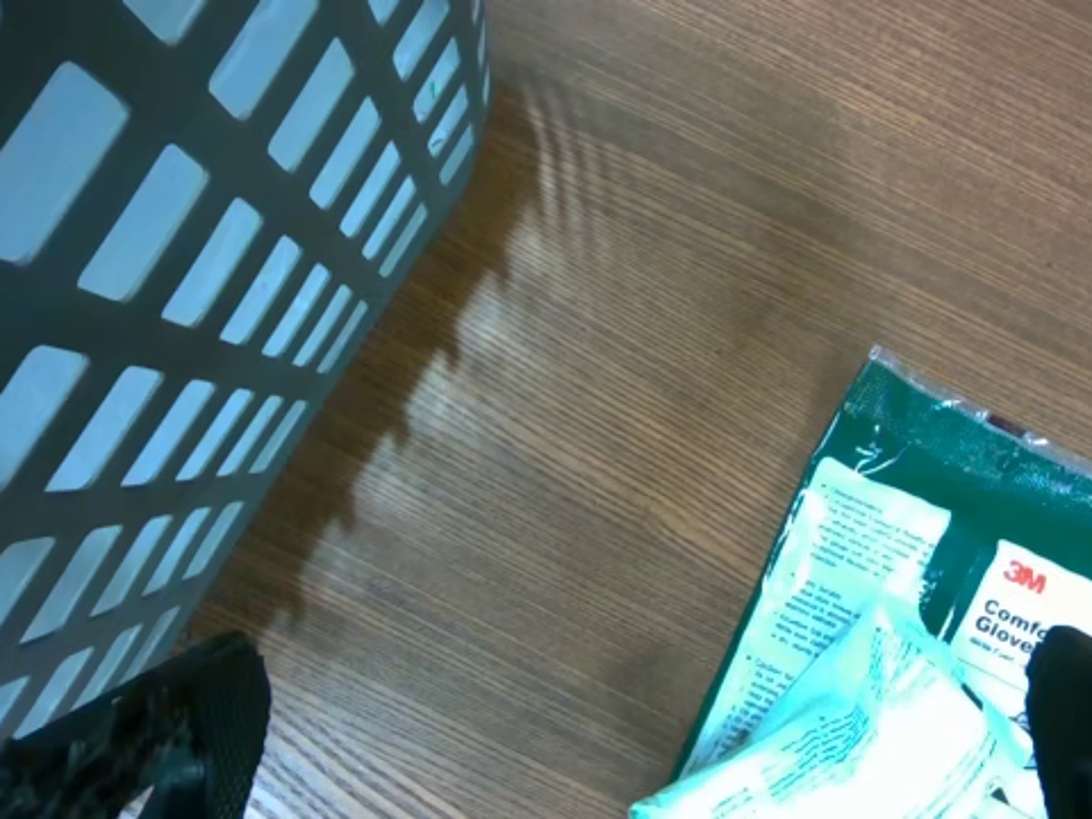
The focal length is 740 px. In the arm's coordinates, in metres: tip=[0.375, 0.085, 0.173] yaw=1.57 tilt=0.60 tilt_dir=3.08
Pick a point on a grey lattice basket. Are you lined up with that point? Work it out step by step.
Grey lattice basket: pixel (199, 155)
Spot straight below the gripper: (632, 569)
Error right in the image ≈ -0.074 m
Error up in the image ≈ 0.078 m
Image right, in the arm's axes = (cos(yaw), sin(yaw)) = (cos(1.57), sin(1.57)) = (0.001, 1.000)
Image up, in the arm's axes = (-sin(yaw), cos(yaw)) = (-1.000, 0.001)
Move = error right × image right + error up × image up = -0.074 × (0.001, 1.000) + 0.078 × (-1.000, 0.001) = (-0.078, -0.074) m
New position = tip + move = (0.375, 0.085) + (-0.078, -0.074) = (0.297, 0.011) m
Distance to move = √((-0.078)² + (-0.074)²) = 0.108 m
Lined up (within 0.02 m)? 0.108 ≥ 0.02, so no
